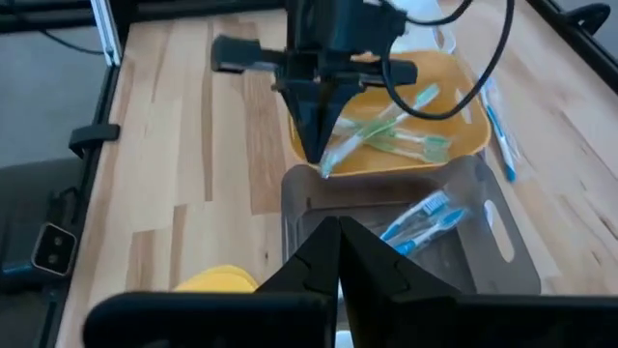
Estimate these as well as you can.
The surface at 113,18: more than 0.2m from the lens or not?
Answer: Yep
Measure how far the surface at 113,18 and the surface at 463,153 are from each other. Use meters.
Answer: 0.545
Next, the distance between the surface at 122,170 and the surface at 380,38. Use meters.
Answer: 0.338
what depth is the surface at 122,170 at
Use meters.
Answer: 0.386
the surface at 153,248 vs the surface at 249,31, which is further away
Answer: surface at 249,31
